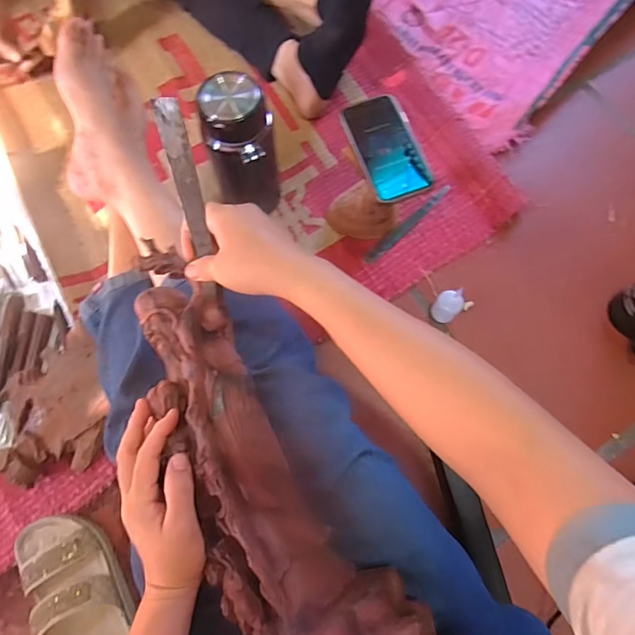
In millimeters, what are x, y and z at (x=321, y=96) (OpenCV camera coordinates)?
(7, -367, 740)

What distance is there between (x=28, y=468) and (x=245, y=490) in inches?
13.67

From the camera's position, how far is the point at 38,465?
55.8 cm

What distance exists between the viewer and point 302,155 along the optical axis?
0.77m

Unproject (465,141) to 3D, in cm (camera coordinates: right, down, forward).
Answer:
(24.8, -29.5, 74.9)

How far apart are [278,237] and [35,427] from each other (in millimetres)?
418

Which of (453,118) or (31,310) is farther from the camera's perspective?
(453,118)

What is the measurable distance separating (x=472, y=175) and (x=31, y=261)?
0.71 metres

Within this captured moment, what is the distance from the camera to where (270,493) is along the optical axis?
0.38m

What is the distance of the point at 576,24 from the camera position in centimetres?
83.1

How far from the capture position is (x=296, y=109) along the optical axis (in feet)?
2.57

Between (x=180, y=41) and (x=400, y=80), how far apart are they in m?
0.42

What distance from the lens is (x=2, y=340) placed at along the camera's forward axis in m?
0.65

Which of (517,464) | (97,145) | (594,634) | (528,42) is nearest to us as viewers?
(594,634)

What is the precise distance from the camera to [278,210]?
2.405 ft

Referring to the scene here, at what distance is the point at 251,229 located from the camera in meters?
0.36

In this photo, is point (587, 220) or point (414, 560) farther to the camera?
point (587, 220)

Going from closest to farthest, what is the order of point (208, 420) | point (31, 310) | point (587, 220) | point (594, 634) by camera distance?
point (594, 634)
point (208, 420)
point (31, 310)
point (587, 220)

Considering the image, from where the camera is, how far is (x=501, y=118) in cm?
75.8

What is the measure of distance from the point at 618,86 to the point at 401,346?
0.81m

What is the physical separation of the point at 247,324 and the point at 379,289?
0.29 m

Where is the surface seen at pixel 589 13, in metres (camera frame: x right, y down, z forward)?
(0.510, -0.568, 0.835)

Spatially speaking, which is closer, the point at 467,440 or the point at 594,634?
the point at 594,634
